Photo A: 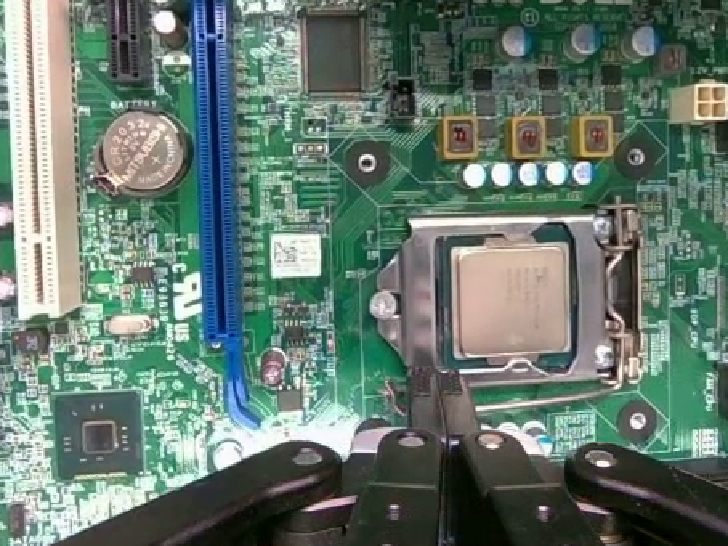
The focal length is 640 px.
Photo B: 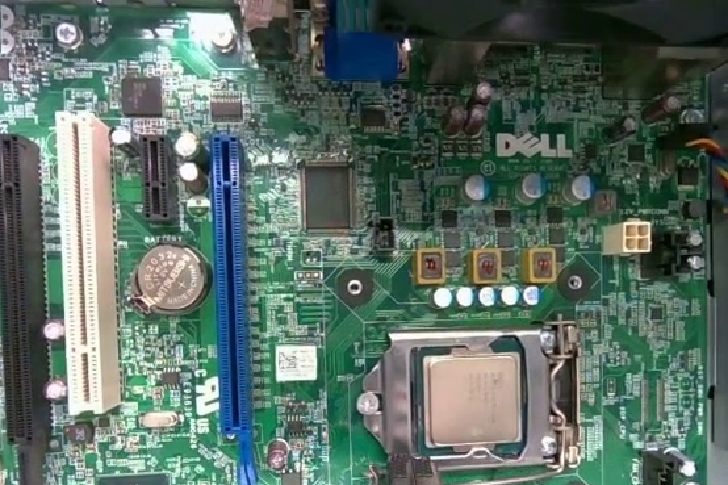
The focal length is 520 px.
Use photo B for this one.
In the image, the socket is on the right.
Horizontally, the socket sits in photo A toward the right.
